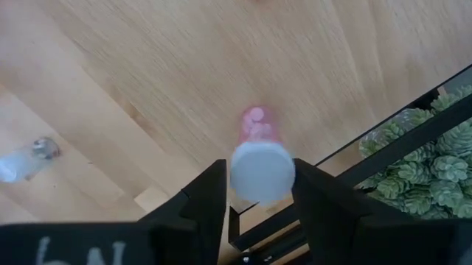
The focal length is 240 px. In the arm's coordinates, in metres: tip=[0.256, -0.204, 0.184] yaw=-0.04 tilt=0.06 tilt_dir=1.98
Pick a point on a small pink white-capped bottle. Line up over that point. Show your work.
Small pink white-capped bottle: at (259, 163)
Going straight down, the gripper lands at: (258, 173)
Error right in the picture ≈ -0.001 m
Error up in the picture ≈ 0.011 m
Picture right, in the arm's axes = (cos(yaw), sin(yaw)) = (cos(-0.04), sin(-0.04)) = (0.999, -0.040)
Picture up, in the arm's axes = (-sin(yaw), cos(yaw)) = (0.040, 0.999)
Move = error right × picture right + error up × picture up = -0.001 × (0.999, -0.040) + 0.011 × (0.040, 0.999) = (-0.001, 0.011) m
Target = tip + move = (0.256, -0.204) + (-0.001, 0.011) = (0.255, -0.193) m
Length of the move = √((-0.001)² + 0.011²) = 0.011 m
Lined up before the move (within 0.02 m)? 0.011 < 0.02, so yes
